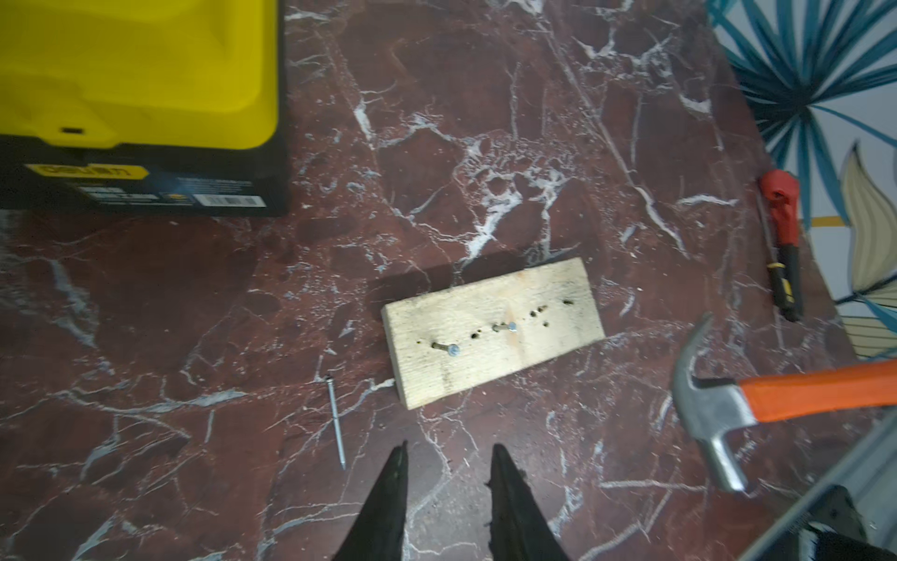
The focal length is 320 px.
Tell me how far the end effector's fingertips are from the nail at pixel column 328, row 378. 0.199 meters
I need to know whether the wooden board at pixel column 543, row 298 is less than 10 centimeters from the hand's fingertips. nope
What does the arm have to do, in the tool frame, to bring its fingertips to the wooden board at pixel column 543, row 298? 0.090 meters to the right, 0.061 meters down, 0.194 meters forward
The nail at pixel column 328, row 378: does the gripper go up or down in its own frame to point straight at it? down
